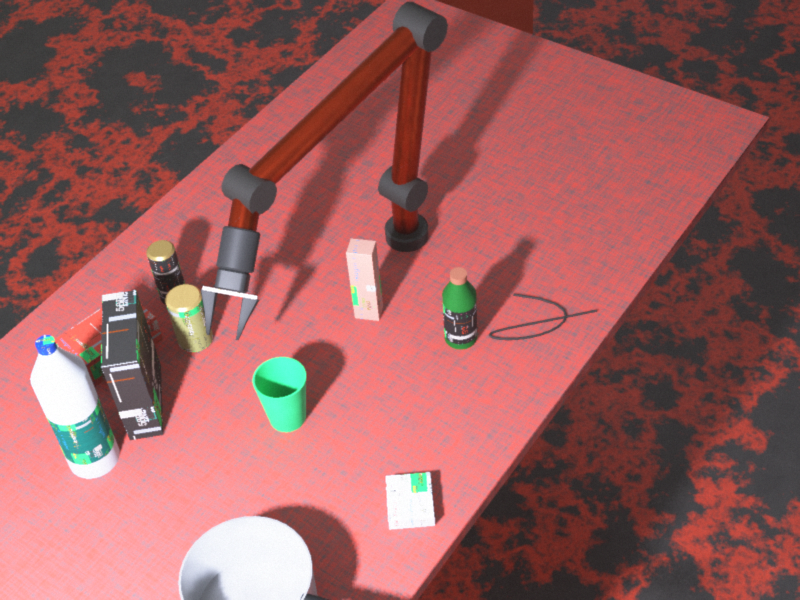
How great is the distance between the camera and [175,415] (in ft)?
7.184

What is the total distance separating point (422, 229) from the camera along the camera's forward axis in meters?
2.413

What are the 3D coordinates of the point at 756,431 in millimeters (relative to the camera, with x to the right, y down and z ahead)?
(898, 331, 3107)

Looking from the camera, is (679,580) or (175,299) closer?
(175,299)

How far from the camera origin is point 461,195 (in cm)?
252.1

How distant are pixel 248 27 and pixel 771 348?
2.188 meters

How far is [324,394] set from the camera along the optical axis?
220.0 cm

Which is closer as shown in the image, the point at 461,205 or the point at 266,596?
the point at 266,596

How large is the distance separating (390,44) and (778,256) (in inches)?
70.46

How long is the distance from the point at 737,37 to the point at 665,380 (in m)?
1.520

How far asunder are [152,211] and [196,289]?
1.279 ft

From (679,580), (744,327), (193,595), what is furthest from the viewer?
(744,327)

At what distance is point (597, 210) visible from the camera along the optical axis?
2.467 m

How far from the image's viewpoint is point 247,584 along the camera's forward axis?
195.2 centimetres

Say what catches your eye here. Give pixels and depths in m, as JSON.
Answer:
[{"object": "box", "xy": [365, 279], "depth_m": 2.227}]

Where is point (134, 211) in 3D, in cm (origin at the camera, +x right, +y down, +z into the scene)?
(-81.6, -27.2, 379.2)

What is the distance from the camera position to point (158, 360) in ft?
7.369

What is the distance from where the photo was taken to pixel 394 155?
229.2 centimetres
